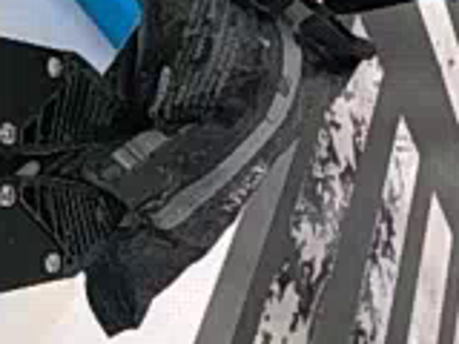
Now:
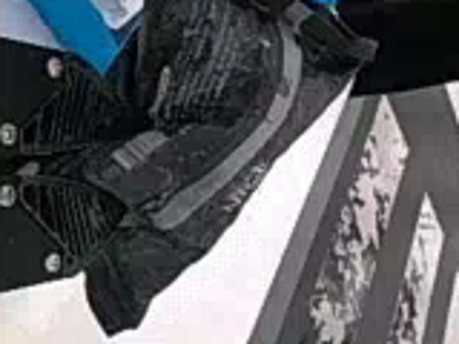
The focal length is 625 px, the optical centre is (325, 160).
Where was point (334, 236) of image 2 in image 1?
[311, 159]
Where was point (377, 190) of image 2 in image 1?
[353, 113]
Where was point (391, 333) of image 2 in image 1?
[371, 252]
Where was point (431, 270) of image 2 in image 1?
[408, 191]
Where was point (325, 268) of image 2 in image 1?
[304, 190]
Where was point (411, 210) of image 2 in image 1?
[387, 133]
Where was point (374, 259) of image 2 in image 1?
[352, 181]
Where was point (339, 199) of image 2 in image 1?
[316, 122]
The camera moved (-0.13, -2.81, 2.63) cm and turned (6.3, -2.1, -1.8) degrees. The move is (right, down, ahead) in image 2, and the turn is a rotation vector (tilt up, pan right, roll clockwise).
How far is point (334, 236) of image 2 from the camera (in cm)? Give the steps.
Same point in image 1: (311, 159)
Lens distortion: small
With the camera's turn undone = (311, 159) rotated by (-6.3, 2.1, 1.8) degrees = (333, 228)
Parallax in y = 228 - 236 = -8 px, too small to triangulate
Depth ~ 248.6 cm
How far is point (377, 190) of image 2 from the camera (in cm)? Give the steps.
Same point in image 1: (353, 113)
Lens distortion: small
With the camera's turn undone = (353, 113) rotated by (-6.3, 2.1, 1.8) degrees = (376, 183)
Parallax in y = 183 - 190 = -7 px, too small to triangulate
Depth ~ 292.4 cm
